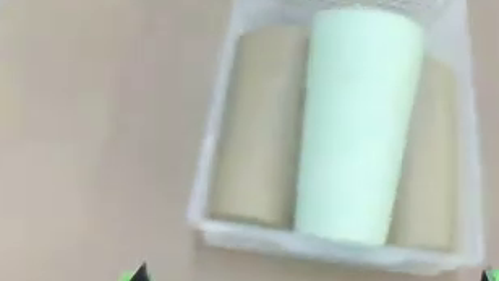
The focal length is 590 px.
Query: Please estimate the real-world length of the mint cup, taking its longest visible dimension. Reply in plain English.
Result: I'd guess 15.2 centimeters.
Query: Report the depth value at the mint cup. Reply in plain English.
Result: Close to 38.4 centimeters.
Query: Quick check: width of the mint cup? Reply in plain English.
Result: Around 7.0 centimeters across.
